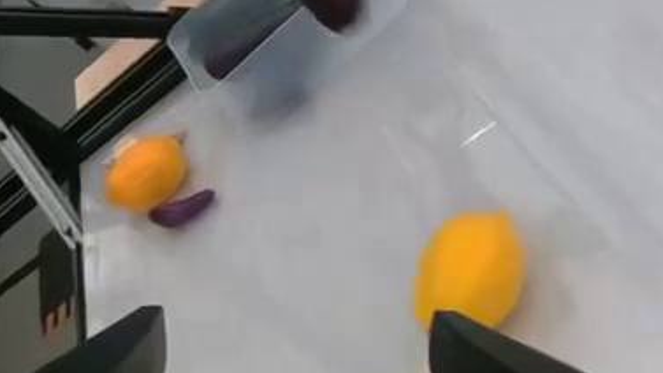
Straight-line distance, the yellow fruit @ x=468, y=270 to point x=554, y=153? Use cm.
10.3

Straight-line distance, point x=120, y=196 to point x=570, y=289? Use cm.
34.9

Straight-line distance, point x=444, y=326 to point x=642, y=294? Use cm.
22.2

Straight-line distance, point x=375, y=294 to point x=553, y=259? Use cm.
9.9

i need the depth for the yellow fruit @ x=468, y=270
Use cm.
28.5

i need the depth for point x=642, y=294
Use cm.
28.5

